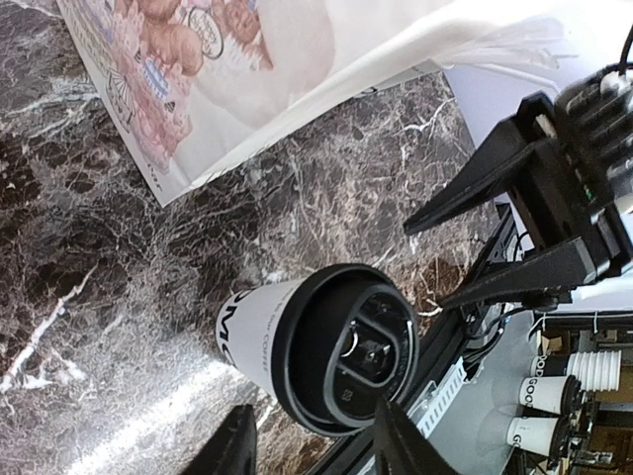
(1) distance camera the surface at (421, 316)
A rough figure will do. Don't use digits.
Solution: Fifteen inches
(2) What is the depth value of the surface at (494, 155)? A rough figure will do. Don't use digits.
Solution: Six inches
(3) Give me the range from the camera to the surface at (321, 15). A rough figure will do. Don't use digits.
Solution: Three inches
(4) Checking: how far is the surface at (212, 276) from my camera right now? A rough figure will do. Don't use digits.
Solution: Nine inches
